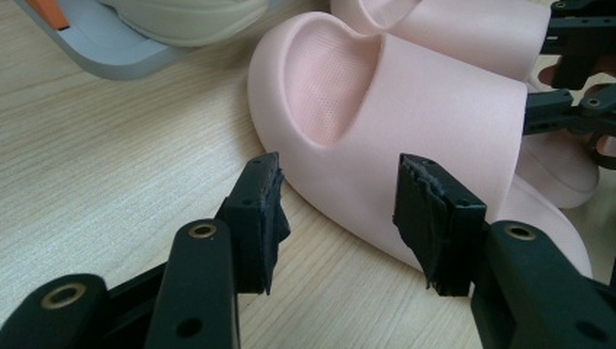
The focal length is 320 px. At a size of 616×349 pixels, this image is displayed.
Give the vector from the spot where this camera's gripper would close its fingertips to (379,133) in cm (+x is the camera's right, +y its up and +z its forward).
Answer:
(2.3, 2.6, 3.0)

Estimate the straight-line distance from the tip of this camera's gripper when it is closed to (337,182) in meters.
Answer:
0.040

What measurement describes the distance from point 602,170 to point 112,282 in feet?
1.387

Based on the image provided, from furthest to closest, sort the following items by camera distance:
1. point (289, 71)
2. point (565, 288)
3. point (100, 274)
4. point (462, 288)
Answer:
point (289, 71) → point (100, 274) → point (462, 288) → point (565, 288)

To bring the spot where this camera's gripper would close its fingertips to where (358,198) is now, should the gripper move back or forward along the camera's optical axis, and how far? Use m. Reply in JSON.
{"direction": "forward", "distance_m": 0.038}

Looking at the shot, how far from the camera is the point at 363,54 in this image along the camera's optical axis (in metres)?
0.182

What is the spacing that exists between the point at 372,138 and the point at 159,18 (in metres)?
0.116

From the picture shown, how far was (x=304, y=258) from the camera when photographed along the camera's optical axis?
16.6cm

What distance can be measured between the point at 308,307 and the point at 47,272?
11.2 centimetres

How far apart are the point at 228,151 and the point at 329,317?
0.101 m

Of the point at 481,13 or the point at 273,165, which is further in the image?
the point at 481,13

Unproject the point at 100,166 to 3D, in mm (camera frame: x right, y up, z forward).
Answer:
(-96, 4, 144)

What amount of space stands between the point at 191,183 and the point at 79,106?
6.4 cm

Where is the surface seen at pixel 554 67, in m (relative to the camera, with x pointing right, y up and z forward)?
(0.178, 0.077, 0.226)

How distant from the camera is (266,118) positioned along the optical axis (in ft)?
0.537

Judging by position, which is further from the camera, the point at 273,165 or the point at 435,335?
the point at 435,335

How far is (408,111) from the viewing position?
144 mm

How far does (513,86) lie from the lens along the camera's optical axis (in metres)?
0.152

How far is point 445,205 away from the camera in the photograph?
77mm

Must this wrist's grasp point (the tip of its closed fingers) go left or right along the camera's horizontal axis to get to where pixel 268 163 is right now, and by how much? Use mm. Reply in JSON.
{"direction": "left", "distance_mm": 22}

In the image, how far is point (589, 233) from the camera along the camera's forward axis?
10.61 inches

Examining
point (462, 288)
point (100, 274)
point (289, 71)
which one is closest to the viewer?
point (462, 288)

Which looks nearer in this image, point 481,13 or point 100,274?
point 100,274

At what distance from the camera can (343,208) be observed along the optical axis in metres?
0.160

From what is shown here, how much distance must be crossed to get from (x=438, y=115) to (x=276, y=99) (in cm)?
7.7

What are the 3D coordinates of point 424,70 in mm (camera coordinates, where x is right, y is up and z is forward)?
(57, 51, 154)

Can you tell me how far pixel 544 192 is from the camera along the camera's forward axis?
234mm
